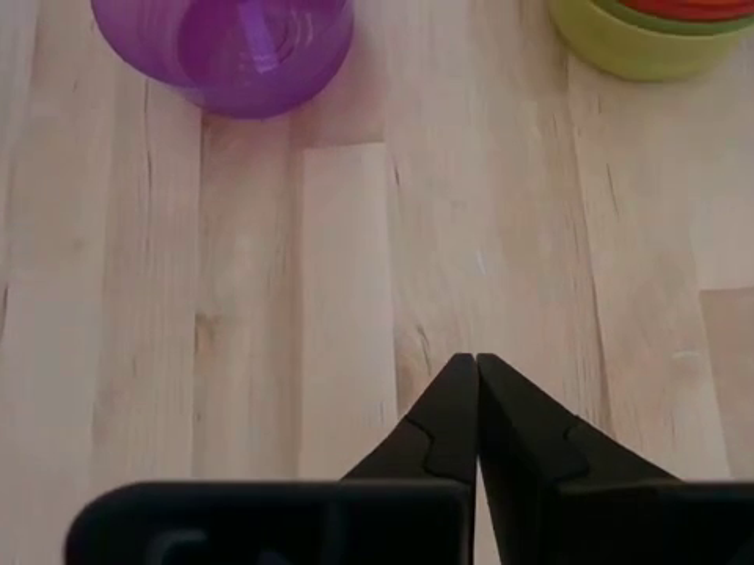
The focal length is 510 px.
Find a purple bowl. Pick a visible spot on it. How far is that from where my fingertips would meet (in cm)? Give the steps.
Where the fingertips would meet: at (481, 373), depth ≈ 10.9 cm
Purple bowl: at (250, 54), depth ≈ 25.9 cm
Forward = object depth − fingertip depth = 25.9 − 10.9 = 15.0 cm
Right of the fingertips ≈ -10.3 cm
Down from the fingertips ≈ -13.7 cm
Straight-line distance = √(forward² + right² + down²) = √(15.0² + (-10.3)² + (-13.7)²) = 22.8 cm
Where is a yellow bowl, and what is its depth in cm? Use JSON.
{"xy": [636, 54], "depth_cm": 22.3}
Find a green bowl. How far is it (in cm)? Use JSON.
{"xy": [676, 25], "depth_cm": 20.1}
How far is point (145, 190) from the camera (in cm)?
24.8
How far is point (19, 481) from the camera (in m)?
0.223
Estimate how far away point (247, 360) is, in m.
0.229
